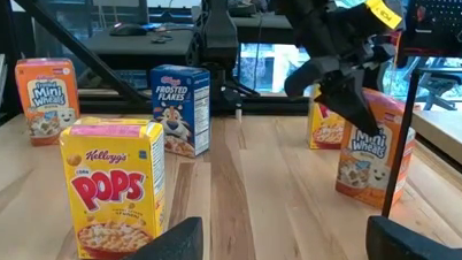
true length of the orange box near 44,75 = 13 cm
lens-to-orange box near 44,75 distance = 53 cm
